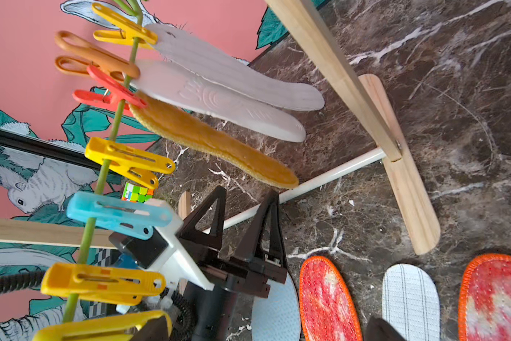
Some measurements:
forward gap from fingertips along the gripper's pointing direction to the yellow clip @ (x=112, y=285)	1.4 inches
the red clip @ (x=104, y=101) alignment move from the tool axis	5.0 inches to the left, 2.2 inches up
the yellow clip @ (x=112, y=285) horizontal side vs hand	left
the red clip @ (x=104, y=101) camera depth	7.8 inches
